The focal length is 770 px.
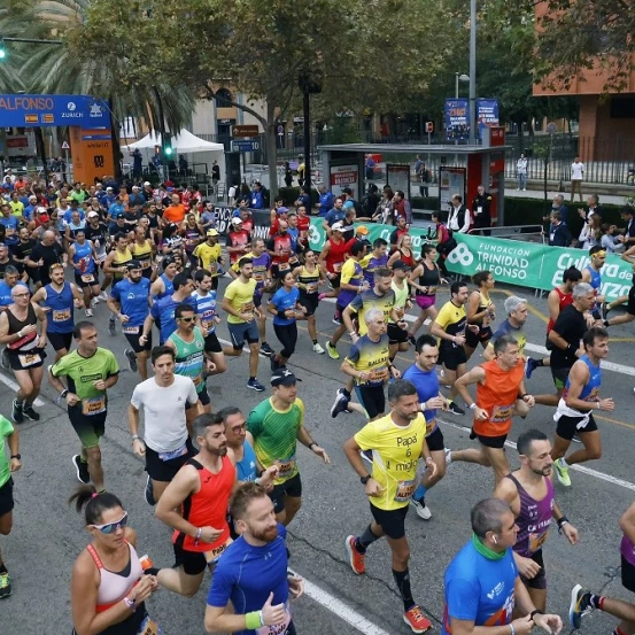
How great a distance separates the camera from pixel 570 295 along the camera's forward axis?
873 centimetres

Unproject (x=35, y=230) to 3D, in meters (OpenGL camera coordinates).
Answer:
(-6.02, 1.85, -16.67)

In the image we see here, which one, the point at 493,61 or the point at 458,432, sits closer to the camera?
the point at 458,432

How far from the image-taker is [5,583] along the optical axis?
20.0 ft

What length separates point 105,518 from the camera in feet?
13.1

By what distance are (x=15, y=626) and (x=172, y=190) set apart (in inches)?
820

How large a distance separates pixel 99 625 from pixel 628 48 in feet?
56.8

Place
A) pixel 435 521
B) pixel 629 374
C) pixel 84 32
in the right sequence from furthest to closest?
pixel 84 32
pixel 629 374
pixel 435 521

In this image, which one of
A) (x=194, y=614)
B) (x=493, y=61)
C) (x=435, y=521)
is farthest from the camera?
(x=493, y=61)

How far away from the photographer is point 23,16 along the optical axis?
3578 cm

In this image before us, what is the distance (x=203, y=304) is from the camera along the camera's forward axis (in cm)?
991

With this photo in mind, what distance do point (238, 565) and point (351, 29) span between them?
2201 centimetres

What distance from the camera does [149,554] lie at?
21.8ft

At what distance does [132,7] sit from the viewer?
990 inches

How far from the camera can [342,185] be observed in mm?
24086

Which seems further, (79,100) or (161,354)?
(79,100)

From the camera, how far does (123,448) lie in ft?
29.3

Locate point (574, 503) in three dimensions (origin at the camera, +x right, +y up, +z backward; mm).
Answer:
(2455, -1775, -7166)

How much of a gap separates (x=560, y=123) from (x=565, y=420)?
170 ft

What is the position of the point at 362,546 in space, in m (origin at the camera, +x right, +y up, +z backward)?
(0.36, -1.81, -6.01)

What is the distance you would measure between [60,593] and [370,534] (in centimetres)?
255

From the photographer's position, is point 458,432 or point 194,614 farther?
point 458,432

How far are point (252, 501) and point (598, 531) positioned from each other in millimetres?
4056
